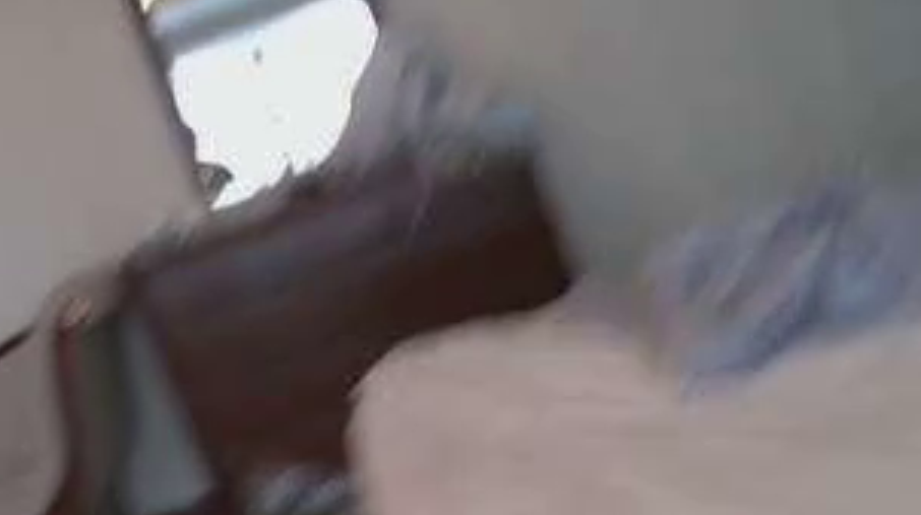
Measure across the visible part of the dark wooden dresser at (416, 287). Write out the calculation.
True size ≈ 108.8 cm
Opposite edges: (176, 383), (553, 234)
Apparent size = √((553 − 176)² + (383 − 234)²) = 405 px
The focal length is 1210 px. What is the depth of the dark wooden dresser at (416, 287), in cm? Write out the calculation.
Depth = focal length × true size / apparent size = 1210 × 108.8 / 405 = 325.1 cm
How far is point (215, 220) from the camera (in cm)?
327.9
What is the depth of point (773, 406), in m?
1.02
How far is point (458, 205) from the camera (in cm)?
319.7
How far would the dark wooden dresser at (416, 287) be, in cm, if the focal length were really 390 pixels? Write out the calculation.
Depth = focal length × true size / apparent size = 390 × 108.8 / 405 = 104.8 cm
